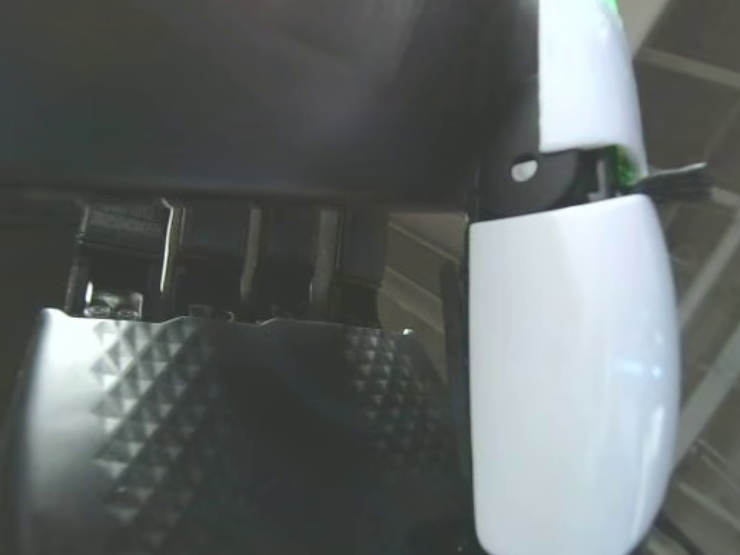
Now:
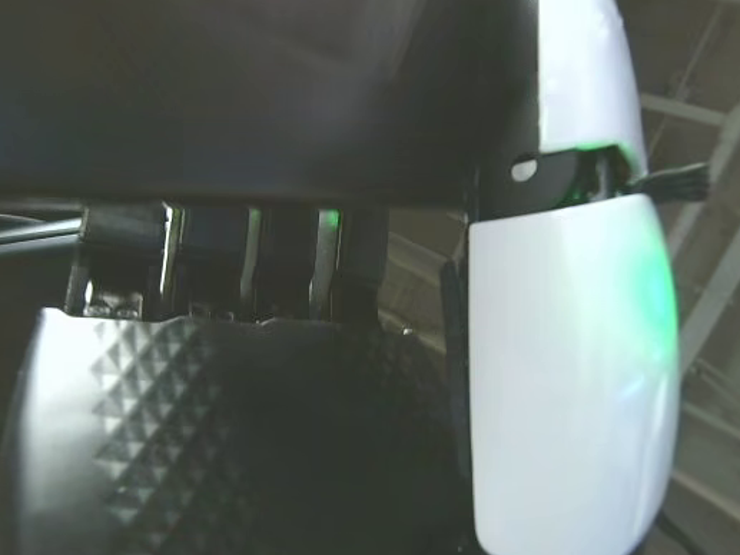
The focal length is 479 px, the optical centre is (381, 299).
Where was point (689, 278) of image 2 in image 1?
[694, 356]
